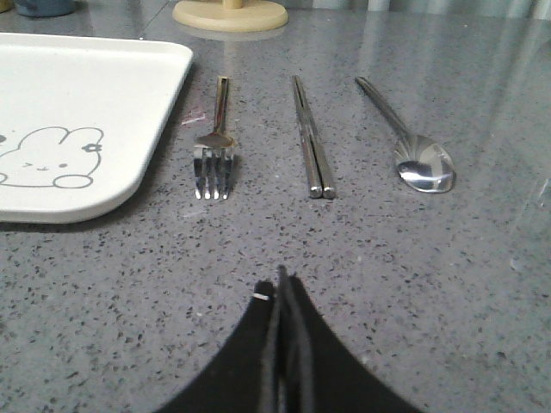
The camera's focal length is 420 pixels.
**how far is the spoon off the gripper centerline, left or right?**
3.6 inches to the right

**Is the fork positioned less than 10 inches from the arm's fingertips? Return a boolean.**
true

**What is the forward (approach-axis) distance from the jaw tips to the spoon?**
6.4 inches

